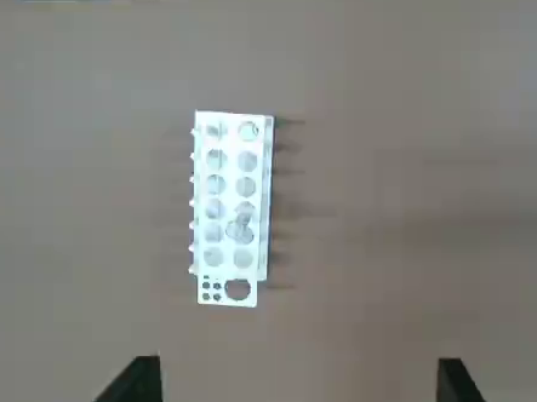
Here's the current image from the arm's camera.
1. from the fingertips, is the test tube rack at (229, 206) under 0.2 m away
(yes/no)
no
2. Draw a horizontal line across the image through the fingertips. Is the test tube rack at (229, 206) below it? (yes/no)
no
